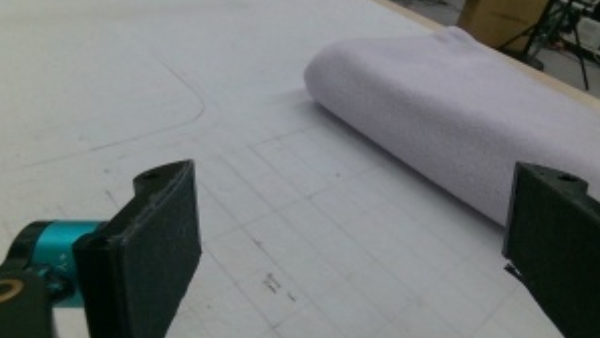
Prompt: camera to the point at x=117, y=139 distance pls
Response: Approximately 22.5 centimetres

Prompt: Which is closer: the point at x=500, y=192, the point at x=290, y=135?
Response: The point at x=500, y=192

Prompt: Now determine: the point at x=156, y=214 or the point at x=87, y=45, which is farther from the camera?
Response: The point at x=87, y=45

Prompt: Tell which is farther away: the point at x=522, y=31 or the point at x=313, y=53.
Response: The point at x=522, y=31

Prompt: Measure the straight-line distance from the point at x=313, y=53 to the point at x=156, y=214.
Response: Approximately 31.3 centimetres

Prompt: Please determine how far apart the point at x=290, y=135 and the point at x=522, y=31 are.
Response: Approximately 274.9 centimetres

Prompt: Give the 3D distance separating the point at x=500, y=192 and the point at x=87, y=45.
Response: Approximately 27.7 centimetres

